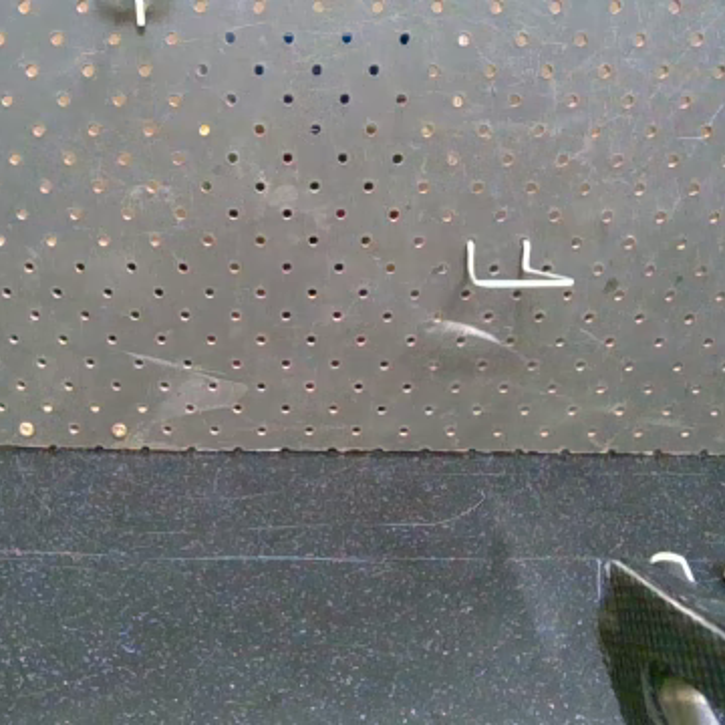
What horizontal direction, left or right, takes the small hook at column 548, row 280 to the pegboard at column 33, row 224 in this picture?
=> Left.
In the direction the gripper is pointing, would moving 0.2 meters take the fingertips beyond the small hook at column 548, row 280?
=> No.
